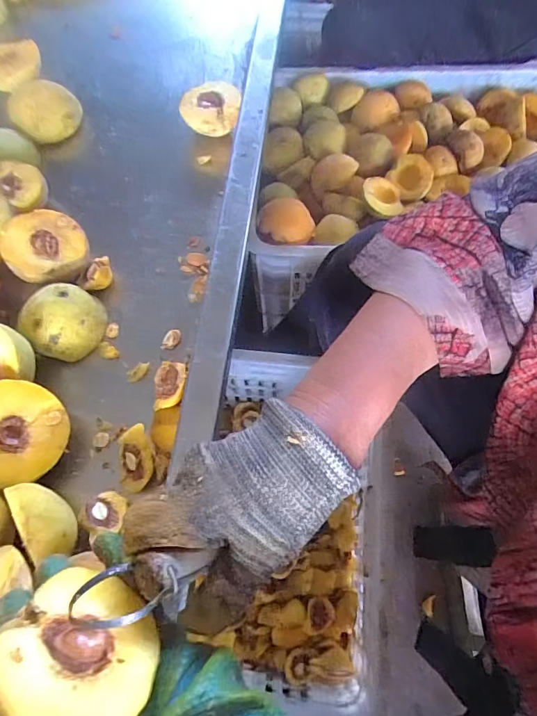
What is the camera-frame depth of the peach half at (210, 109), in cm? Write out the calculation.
Edge pixels: (179, 109), (240, 109)
Actual size across the view ≈ 6.3 cm
Size in the image = 240 - 179 = 61 px
Focal length ≈ 440 px
Depth = focal length · actual size / size in the image = 440 · 6.3 / 61 = 45.4 cm
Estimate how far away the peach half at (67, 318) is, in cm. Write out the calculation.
Edge pixels: (16, 322), (108, 322)
Actual size across the view ≈ 7.7 cm
Size in the image = 108 - 16 = 92 px
Depth = focal length · actual size / size in the image = 440 · 7.7 / 92 = 36.8 cm
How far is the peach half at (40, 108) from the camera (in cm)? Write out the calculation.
Edge pixels: (6, 111), (83, 111)
Actual size across the view ≈ 8.2 cm
Size in the image = 83 - 6 = 77 px
Depth = focal length · actual size / size in the image = 440 · 8.2 / 77 = 46.9 cm
